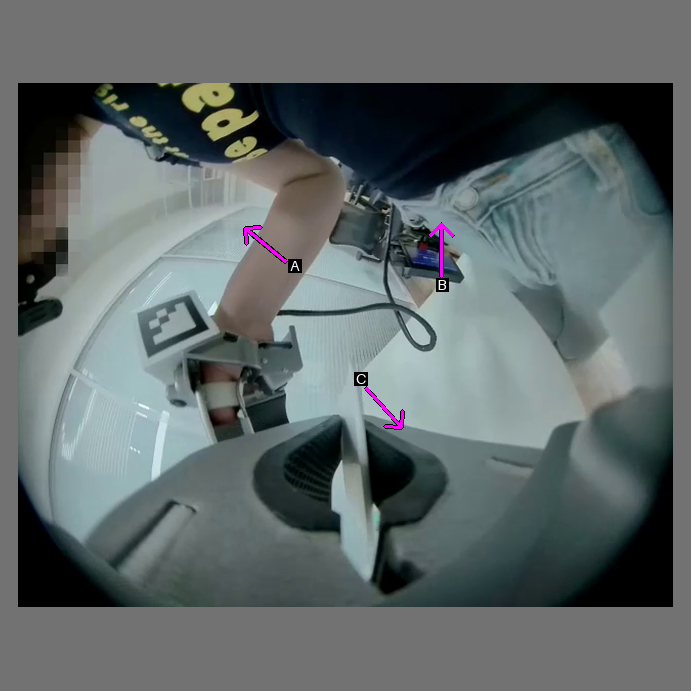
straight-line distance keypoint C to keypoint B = 189 mm
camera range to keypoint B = 123 mm
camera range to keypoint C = 66 mm
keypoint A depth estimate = 1444 mm
